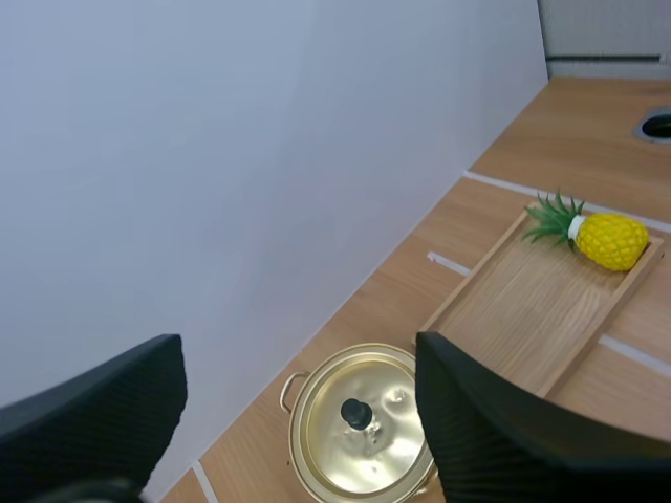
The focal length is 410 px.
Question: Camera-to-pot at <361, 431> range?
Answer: 41.1 cm

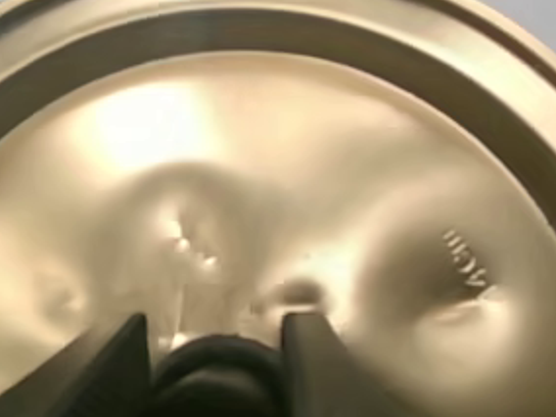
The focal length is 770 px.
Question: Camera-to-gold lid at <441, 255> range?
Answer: 13.8 cm

